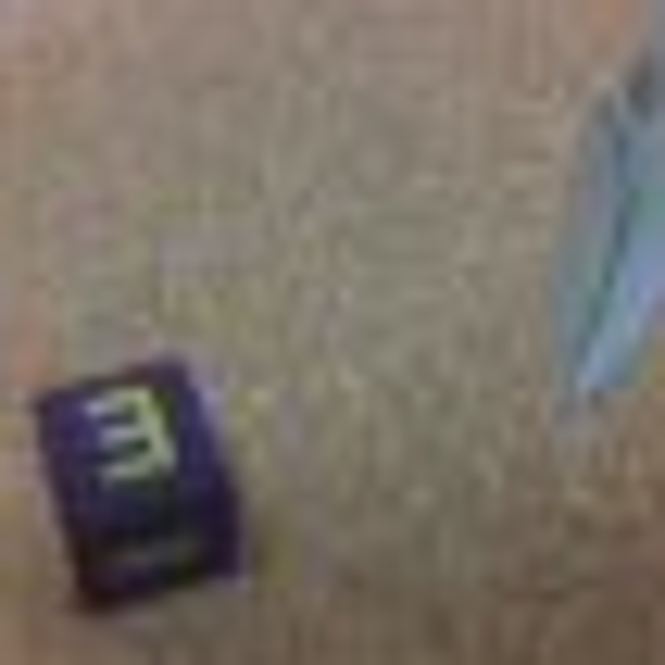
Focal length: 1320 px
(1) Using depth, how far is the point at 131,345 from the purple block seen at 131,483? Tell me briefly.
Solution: Approximately 7.4 centimetres.
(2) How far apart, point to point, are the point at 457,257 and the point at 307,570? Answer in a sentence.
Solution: That's roughly 10.4 centimetres.
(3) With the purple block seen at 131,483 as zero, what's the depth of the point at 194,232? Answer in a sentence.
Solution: The gap is 9.6 centimetres.
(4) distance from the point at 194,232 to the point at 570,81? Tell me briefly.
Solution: approx 12.8 centimetres
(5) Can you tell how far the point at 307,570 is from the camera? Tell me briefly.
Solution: 28.9 centimetres or so.
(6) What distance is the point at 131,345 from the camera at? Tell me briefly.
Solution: 32.9 centimetres.
